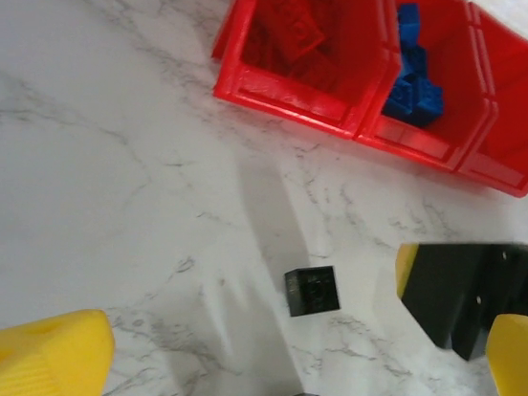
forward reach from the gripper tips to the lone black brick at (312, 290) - 13.2 cm
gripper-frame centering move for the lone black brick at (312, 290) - right: 0.8 cm, then down: 10.0 cm
